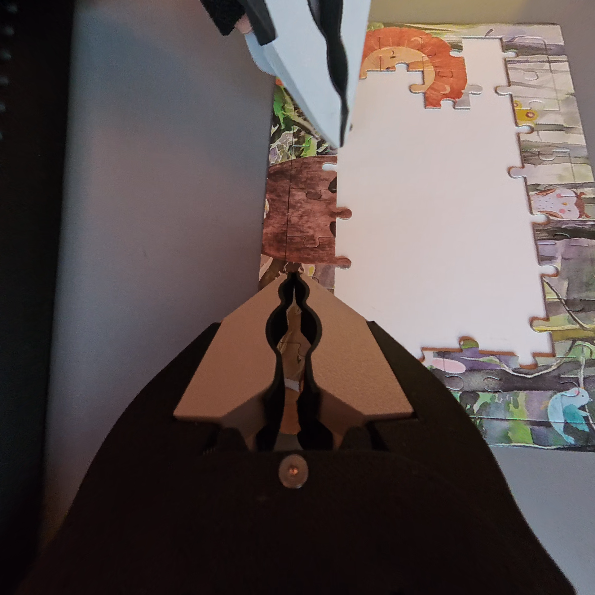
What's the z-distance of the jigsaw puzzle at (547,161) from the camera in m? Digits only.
0.169
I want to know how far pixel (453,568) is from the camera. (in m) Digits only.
0.039
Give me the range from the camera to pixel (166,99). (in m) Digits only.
0.189
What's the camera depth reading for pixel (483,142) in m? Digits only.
0.175
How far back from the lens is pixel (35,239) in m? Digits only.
0.155
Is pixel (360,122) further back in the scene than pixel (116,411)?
yep
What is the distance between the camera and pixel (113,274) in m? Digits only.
0.161
